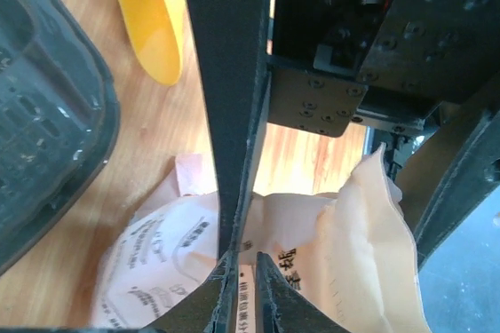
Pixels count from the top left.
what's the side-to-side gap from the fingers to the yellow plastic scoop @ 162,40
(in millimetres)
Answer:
65 millimetres to the left.
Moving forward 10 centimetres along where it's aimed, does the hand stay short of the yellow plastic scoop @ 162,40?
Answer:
Yes.
